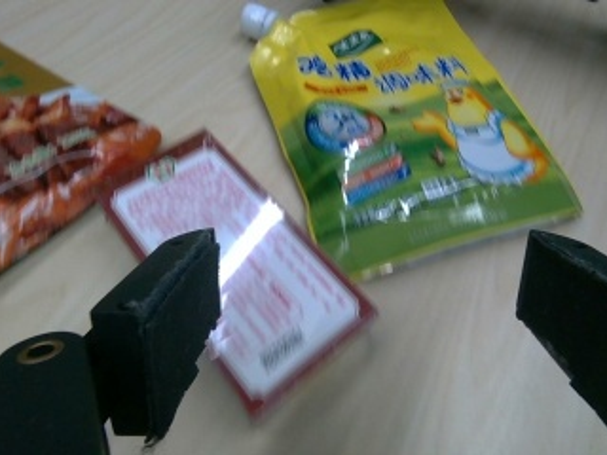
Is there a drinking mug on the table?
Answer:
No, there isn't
Which is nearer in depth, the spot seen at (245, 275) or the yellow pouch seen at (416, 122)?
Answer:
spot seen at (245, 275)
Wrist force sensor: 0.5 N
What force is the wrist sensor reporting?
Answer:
The wrist sensor is reporting a force of 0.5 N.
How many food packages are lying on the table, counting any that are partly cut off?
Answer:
Three packages
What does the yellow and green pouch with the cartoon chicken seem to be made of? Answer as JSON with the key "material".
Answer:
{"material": "plastic"}
Guess how far the spot at (16, 23) is from the lens. Give it in m.
Answer:
0.278
